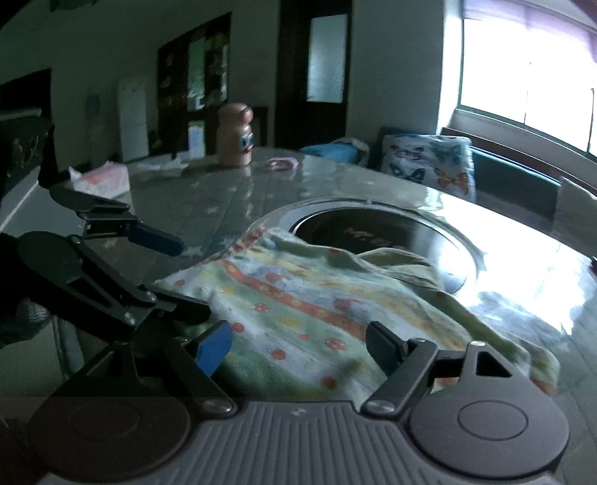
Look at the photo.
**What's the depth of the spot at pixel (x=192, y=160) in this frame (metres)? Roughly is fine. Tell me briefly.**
0.7 m.

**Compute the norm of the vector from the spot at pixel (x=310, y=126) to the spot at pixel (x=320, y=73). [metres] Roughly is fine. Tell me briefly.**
Somewhere around 0.5 m.

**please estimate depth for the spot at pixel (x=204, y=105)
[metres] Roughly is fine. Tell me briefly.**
I'd estimate 2.9 m.

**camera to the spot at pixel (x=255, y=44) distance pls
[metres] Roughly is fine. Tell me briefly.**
Approximately 2.1 m.

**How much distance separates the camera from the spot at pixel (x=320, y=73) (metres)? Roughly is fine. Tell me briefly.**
Around 2.0 m.

